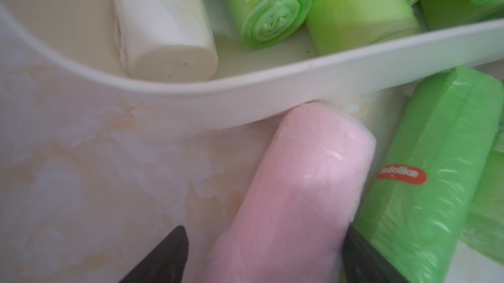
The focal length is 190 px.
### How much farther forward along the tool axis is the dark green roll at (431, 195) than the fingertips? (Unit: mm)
5

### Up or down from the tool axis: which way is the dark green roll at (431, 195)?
up

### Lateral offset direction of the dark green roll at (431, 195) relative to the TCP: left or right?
right

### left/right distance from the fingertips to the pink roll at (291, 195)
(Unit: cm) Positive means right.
+1.1

